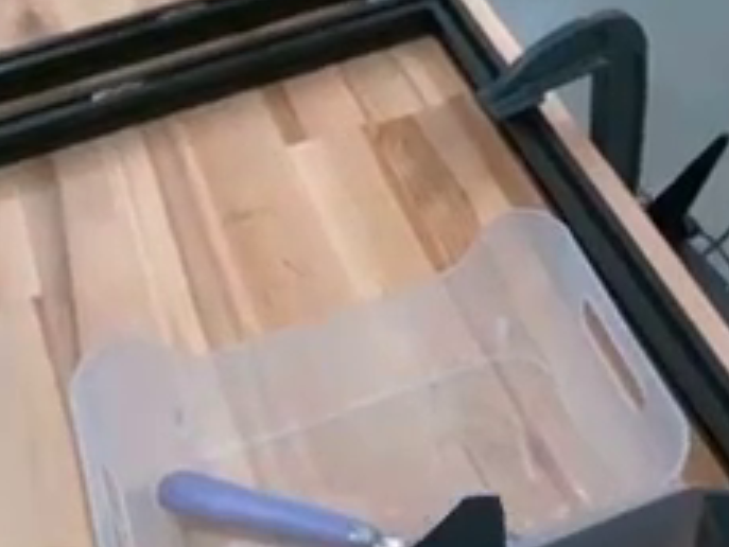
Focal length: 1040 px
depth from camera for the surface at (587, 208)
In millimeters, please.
501
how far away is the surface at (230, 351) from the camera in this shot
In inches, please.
19.3
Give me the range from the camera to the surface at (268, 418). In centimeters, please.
46.4
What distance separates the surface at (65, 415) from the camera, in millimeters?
483
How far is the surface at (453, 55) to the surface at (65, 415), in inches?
11.5
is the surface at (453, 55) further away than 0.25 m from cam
Yes
